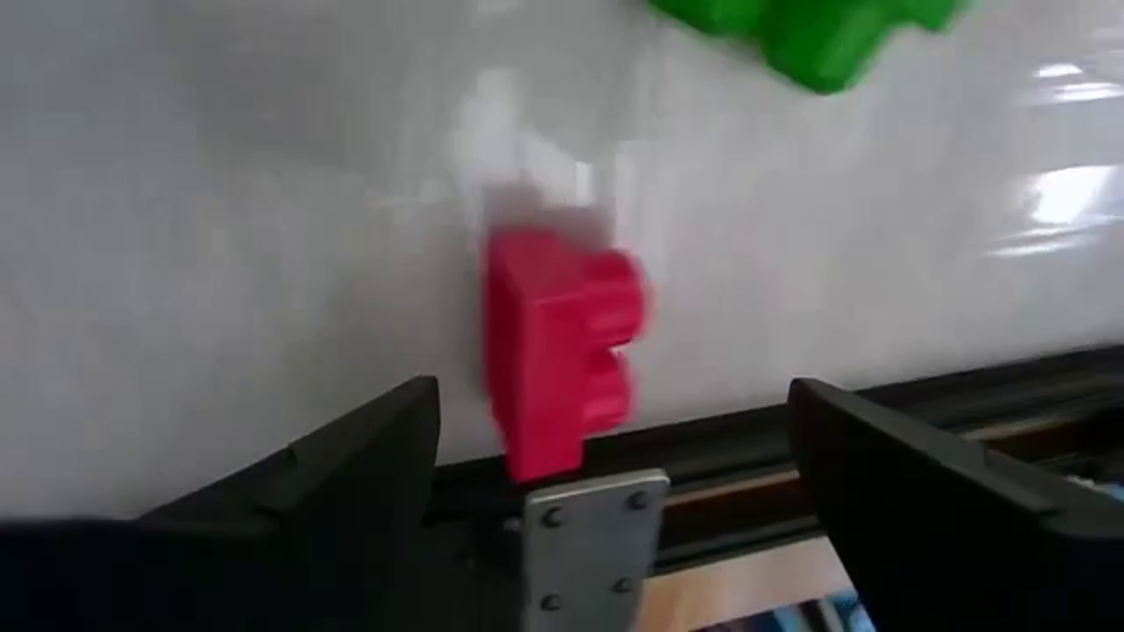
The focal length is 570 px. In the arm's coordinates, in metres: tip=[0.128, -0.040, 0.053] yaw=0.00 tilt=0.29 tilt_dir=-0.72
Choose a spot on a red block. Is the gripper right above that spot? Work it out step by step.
Red block: at (564, 290)
Where the gripper would land: (581, 345)
Offset right in the image ~ -0.003 m
Offset up in the image ~ 0.013 m
Image right, in the arm's axes = (cos(yaw), sin(yaw)) = (cos(0.00), sin(0.00)) = (1.000, 0.000)
Image up, in the arm's axes = (-sin(yaw), cos(yaw)) = (0.000, 1.000)
Move = offset right * image right + offset up * image up = -0.003 * (1.000, 0.000) + 0.013 * (0.000, 1.000) = (-0.003, 0.013) m
Target = tip + move = (0.128, -0.040) + (-0.003, 0.013) = (0.125, -0.027) m
Length of the move = sqrt((-0.003)**2 + 0.013**2) = 0.013 m
Lined up (within 0.02 m)? 0.013 < 0.02, so yes
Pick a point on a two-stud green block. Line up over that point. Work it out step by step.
Two-stud green block: at (821, 35)
Where the gripper would land: (581, 345)
Offset right in the image ~ 0.049 m
Offset up in the image ~ 0.062 m
Image right, in the arm's axes = (cos(yaw), sin(yaw)) = (cos(0.00), sin(0.00)) = (1.000, 0.000)
Image up, in the arm's axes = (-sin(yaw), cos(yaw)) = (0.000, 1.000)
Move = offset right * image right + offset up * image up = 0.049 * (1.000, 0.000) + 0.062 * (0.000, 1.000) = (0.049, 0.062) m
Target = tip + move = (0.128, -0.040) + (0.049, 0.062) = (0.177, 0.022) m
Length of the move = sqrt(0.049**2 + 0.062**2) = 0.079 m
Already lined up (within 0.02 m)? 0.079 >= 0.02, so no
